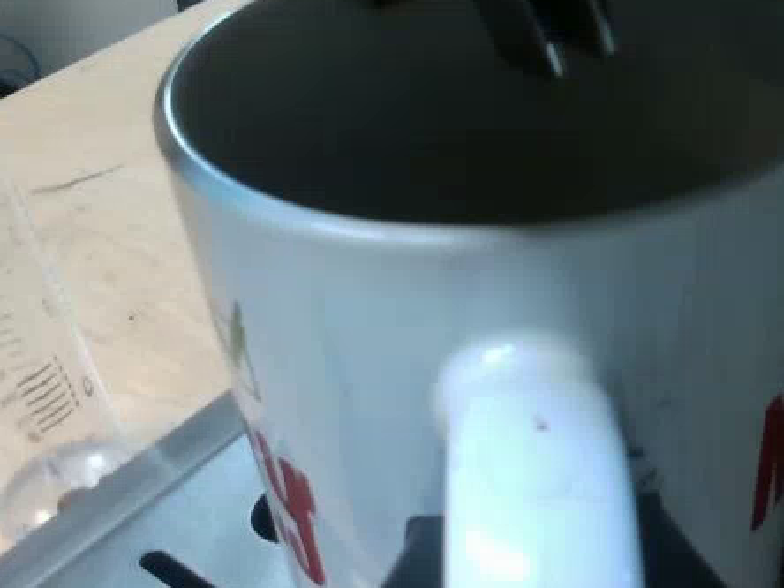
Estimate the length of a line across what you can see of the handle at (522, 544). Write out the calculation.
Physical size ≈ 1.6 cm
Endpoints: (445, 548), (637, 540)
Size in pixels = √((637 - 445)² + (548 - 540)²) = 192 px
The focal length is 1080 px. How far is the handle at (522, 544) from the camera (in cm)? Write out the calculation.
Depth = focal length × physical size / size in pixels = 1080 × 1.6 / 192 = 9.0 cm
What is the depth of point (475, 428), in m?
0.102
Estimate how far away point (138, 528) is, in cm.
21.0
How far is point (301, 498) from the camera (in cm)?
14.2
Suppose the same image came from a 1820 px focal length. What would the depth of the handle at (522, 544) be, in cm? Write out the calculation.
Depth = focal length × physical size / size in pixels = 1820 × 1.6 / 192 = 15.2 cm
